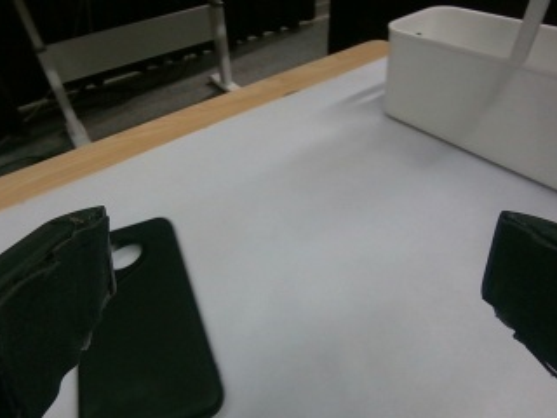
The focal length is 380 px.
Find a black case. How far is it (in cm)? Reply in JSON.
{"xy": [150, 347], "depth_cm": 22.5}
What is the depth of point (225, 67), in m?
1.839
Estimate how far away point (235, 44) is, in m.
2.359
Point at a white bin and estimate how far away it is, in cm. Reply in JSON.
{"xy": [521, 96], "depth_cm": 29.8}
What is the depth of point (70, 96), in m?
1.957
